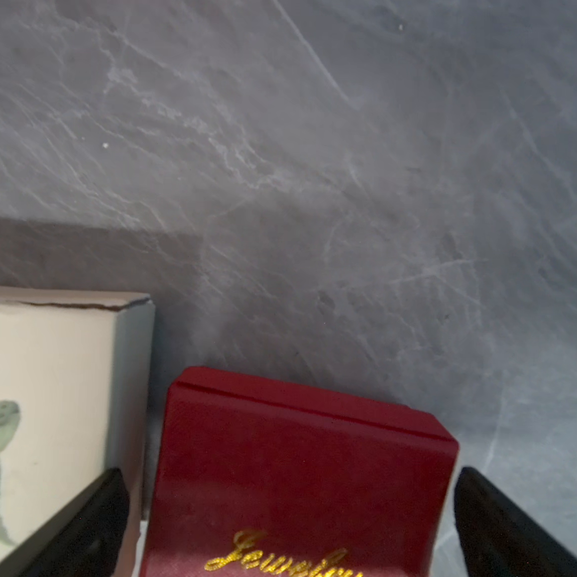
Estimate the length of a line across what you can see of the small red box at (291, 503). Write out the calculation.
Actual span ≈ 8.0 cm
Opposite edges: (155, 482), (437, 527)
Apparent span = sqrt((437 - 155)^2 + (527 - 482)^2) = 286 px
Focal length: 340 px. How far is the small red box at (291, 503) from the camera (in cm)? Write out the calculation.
Depth = focal length * actual span / apparent span = 340 * 8.0 / 286 = 9.5 cm
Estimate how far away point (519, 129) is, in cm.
12.6
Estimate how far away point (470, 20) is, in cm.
12.4
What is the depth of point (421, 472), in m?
0.095
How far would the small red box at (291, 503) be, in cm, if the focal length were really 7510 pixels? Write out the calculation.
Depth = focal length * actual span / apparent span = 7510 * 8.0 / 286 = 210.1 cm
